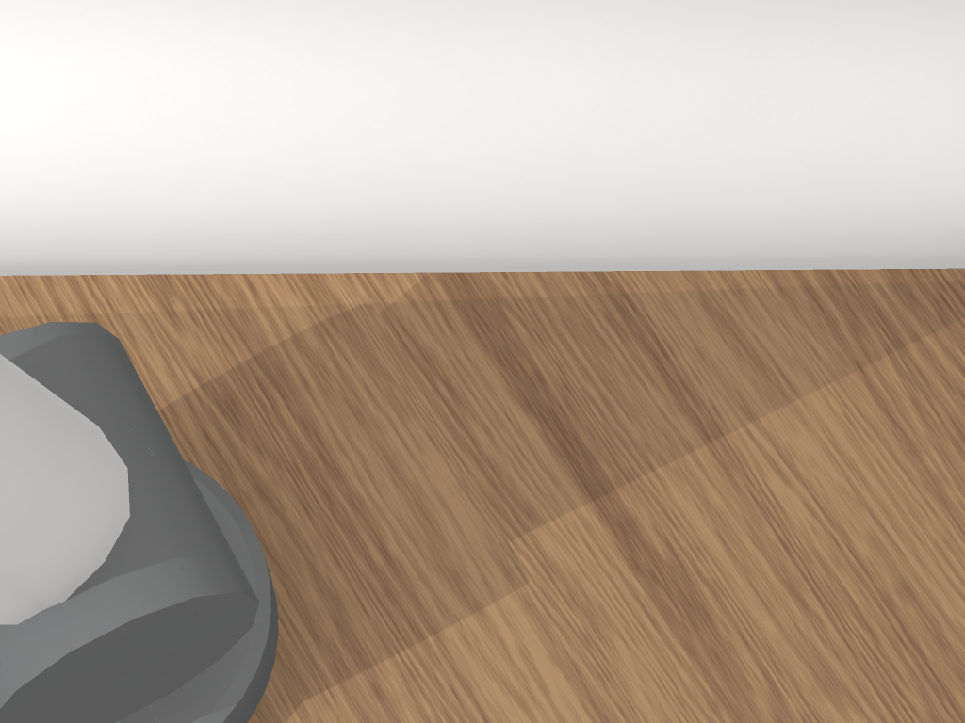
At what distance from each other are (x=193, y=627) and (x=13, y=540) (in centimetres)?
8.8

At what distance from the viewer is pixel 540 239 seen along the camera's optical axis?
16.09 inches

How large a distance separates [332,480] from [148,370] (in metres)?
0.071

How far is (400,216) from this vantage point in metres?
0.396

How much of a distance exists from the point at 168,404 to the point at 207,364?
0.060ft

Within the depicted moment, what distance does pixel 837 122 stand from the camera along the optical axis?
41.1cm

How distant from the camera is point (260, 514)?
792mm

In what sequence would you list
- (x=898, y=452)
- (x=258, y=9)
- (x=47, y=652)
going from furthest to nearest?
1. (x=898, y=452)
2. (x=47, y=652)
3. (x=258, y=9)

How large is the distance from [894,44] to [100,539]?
0.291 m

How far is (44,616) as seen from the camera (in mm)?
634

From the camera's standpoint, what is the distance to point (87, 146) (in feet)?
1.218

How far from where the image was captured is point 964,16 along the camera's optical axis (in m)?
0.421

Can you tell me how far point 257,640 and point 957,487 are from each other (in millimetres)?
229

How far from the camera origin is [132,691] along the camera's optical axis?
686mm

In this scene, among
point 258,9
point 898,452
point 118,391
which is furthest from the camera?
point 898,452

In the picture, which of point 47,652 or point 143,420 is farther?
point 143,420

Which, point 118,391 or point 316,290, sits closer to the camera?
point 118,391

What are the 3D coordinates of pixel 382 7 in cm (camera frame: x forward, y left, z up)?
(38.5, 1.5, 5.5)

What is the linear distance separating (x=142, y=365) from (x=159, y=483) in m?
0.155

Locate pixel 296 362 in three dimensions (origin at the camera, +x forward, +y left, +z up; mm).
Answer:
(811, 61, 0)

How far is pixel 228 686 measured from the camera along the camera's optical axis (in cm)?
73.7

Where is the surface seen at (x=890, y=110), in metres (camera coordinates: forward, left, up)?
(0.414, -0.068, 0.042)

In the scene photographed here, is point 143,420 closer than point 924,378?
Yes
